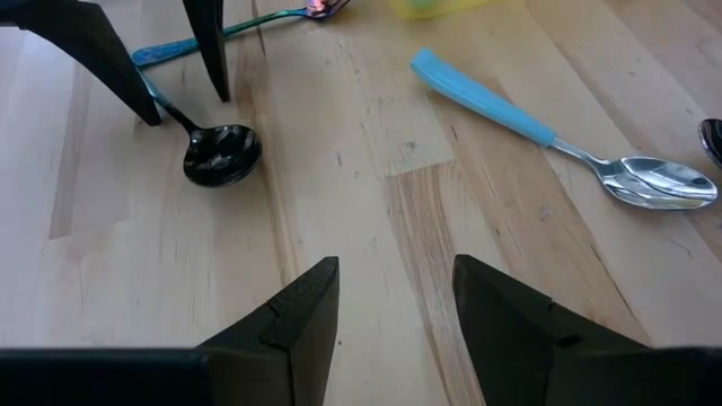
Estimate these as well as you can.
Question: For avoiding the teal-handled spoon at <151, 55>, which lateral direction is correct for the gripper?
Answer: Right

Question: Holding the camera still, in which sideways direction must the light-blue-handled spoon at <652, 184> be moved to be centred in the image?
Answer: Left

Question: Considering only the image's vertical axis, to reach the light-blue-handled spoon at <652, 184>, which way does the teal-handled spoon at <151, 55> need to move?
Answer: Down

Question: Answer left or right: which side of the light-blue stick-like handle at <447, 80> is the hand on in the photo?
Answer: Left

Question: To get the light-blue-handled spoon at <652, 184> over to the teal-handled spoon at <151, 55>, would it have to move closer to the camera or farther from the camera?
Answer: Farther

